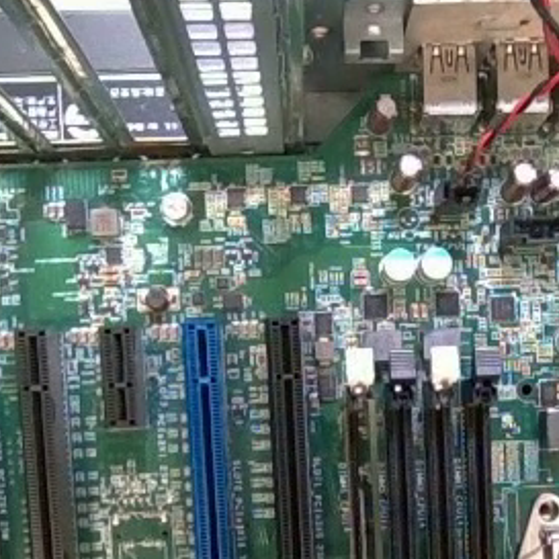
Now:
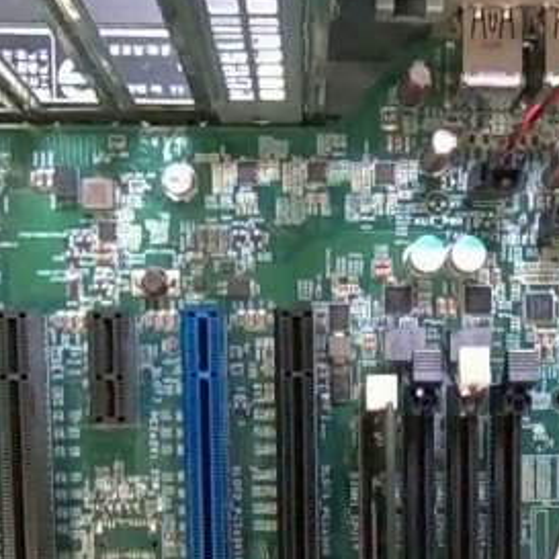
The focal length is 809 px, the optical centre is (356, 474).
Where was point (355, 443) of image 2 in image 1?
[342, 436]
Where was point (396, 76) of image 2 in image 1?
[366, 108]
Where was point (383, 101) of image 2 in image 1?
[356, 130]
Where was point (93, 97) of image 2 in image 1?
[96, 136]
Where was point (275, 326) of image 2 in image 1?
[266, 334]
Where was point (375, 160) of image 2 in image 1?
[351, 183]
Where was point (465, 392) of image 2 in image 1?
[438, 386]
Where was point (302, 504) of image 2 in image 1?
[296, 493]
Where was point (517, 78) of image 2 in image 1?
[472, 107]
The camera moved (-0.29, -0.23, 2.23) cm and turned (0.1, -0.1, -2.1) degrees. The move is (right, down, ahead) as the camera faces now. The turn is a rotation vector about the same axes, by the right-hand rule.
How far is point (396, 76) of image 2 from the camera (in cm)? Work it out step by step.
Match in image 1: (366, 108)
Lens distortion: small
Corrected for the turn = (366, 108) rotated by (-0.1, 0.1, 2.1) degrees = (381, 110)
Shift in y = 110 - 76 = 34 px
Pixels from centre = 110 - 474 = -364 px
Depth = (focal length * move down - pixels from centre * move ahead) / shift = (809 * (-0.23) - (-364) * 2.23) / 34 = (-186.07 - (-811.72)) / 34 = 625.65 / 34 = 18.4 cm
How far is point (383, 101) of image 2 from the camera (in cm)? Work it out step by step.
Match in image 1: (356, 130)
Lens distortion: small
Corrected for the turn = (356, 130) rotated by (-0.1, 0.1, 2.1) degrees = (370, 132)
Shift in y = 132 - 101 = 31 px
Pixels from centre = 132 - 474 = -342 px
Depth = (focal length * move down - pixels from centre * move ahead) / shift = (809 * (-0.23) - (-342) * 2.23) / 31 = (-186.07 - (-762.66)) / 31 = 576.59 / 31 = 18.6 cm
